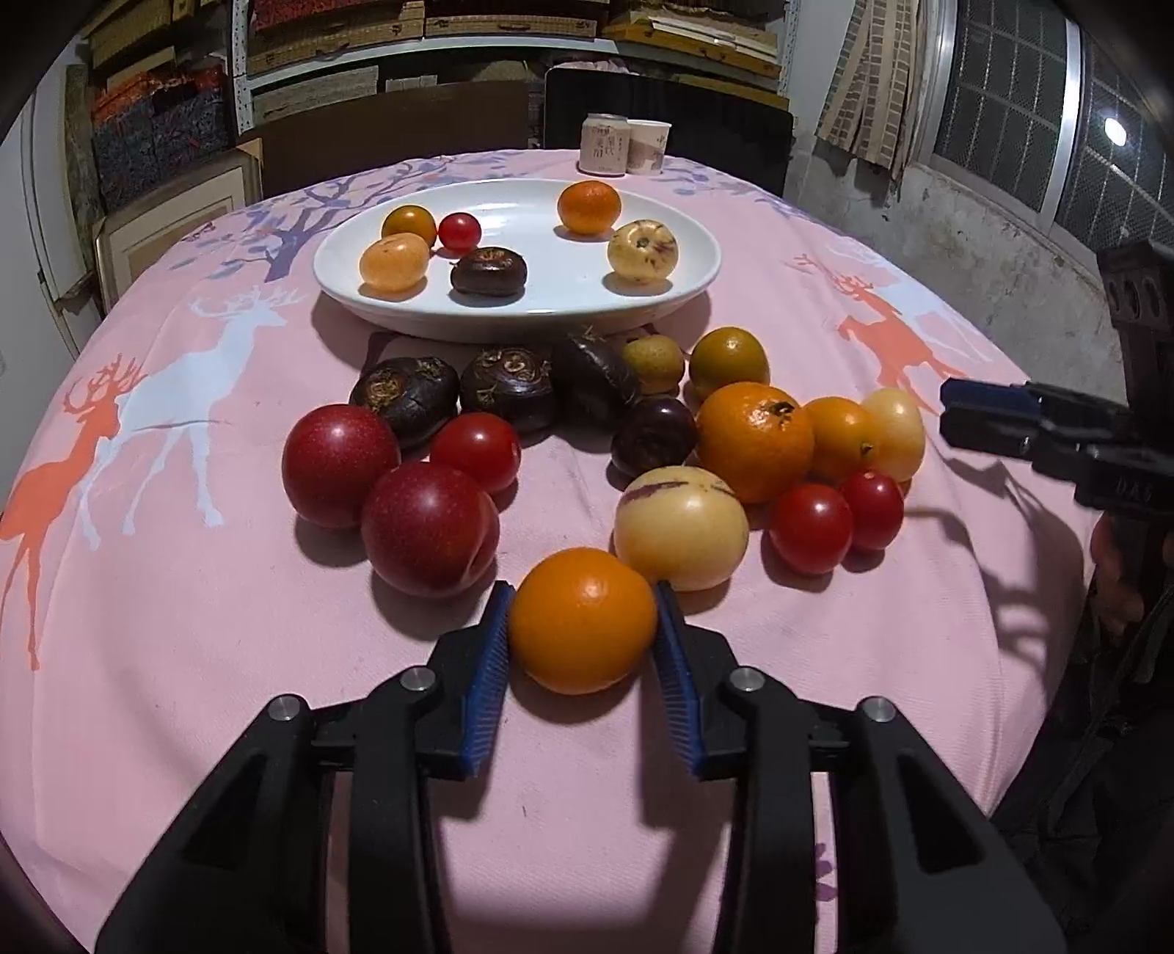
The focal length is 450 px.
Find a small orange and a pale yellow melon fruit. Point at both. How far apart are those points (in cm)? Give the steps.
Small orange: pixel (583, 621), depth ≈ 9.5 cm
Pale yellow melon fruit: pixel (681, 527), depth ≈ 11.8 cm
Gap across the image ≈ 3.2 cm
Depth gap = 11.8 − 9.5 = 2.3 cm
Distance = √(gap across the image² + depth gap²) = √(3.2² + 2.3²) = 3.9 cm
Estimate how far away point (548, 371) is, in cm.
17.1
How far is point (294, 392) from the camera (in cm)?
18.5
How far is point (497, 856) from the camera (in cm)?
8.1
